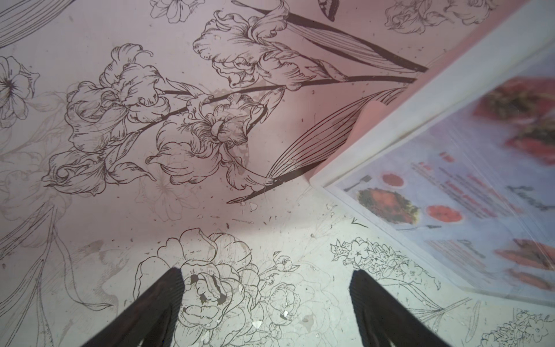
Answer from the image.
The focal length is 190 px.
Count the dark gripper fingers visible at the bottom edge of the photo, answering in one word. Two
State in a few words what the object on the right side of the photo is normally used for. Showing food choices to diners
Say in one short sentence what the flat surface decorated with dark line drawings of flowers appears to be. It appears to be a tabletop or a table covering with a floral print.
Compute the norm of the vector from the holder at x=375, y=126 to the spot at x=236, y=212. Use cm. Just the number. 12.8
